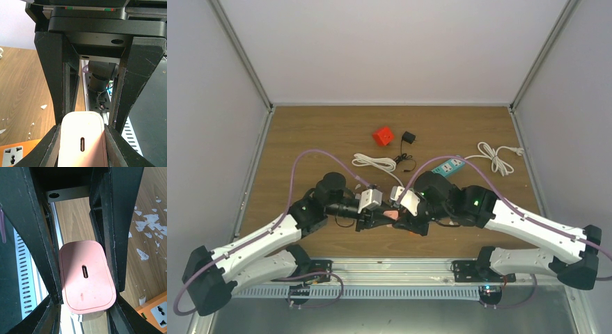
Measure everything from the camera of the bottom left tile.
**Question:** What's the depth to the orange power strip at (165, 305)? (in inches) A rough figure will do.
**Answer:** Roughly 10 in.

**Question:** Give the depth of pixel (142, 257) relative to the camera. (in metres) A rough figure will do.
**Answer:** Around 0.30 m.

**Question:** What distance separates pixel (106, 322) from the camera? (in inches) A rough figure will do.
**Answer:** I'd estimate 11 in.

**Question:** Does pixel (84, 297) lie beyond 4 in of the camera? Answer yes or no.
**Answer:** No.

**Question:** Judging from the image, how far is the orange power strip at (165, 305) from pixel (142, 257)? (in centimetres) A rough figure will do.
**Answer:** Around 10 cm.

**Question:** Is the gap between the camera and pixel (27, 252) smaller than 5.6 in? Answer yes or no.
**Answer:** No.

